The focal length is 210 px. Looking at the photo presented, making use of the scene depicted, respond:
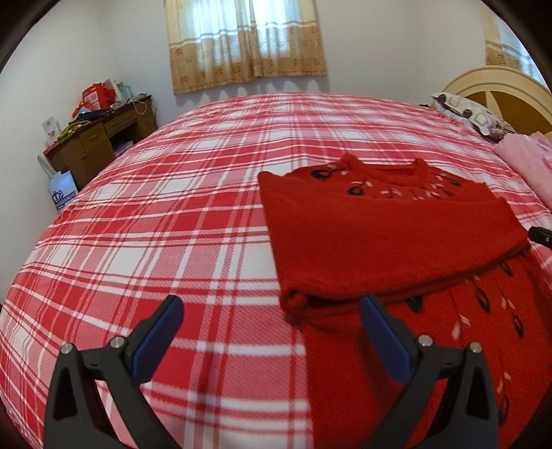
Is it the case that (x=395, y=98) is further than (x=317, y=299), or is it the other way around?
(x=395, y=98)

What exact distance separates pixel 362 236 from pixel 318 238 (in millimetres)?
40

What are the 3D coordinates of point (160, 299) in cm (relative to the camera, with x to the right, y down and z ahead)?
(-9.6, 5.6, 16.5)

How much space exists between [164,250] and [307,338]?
17.0cm

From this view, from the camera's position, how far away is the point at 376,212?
0.19 m

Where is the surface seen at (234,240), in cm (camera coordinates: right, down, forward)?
(-3.5, 0.4, 21.1)

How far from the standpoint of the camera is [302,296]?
13.0cm

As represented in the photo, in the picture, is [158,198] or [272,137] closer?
[158,198]

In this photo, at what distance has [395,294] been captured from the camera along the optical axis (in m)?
0.13

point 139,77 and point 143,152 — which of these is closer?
point 143,152

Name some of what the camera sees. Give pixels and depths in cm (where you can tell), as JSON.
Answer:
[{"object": "curtained window", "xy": [245, 41]}, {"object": "cluttered wooden desk", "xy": [100, 135], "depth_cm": 110.4}, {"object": "red-and-white plaid bedspread", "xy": [166, 221], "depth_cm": 24.5}, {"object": "cream headboard", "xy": [500, 86]}, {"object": "small red knitted sweater", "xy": [386, 242], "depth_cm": 16.2}]

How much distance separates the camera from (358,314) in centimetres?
12.9

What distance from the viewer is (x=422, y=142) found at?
38.0cm

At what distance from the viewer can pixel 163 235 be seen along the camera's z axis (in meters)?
0.23

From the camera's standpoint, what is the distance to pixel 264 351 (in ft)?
0.42

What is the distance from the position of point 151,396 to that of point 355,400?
140 millimetres

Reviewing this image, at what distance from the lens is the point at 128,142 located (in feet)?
5.15
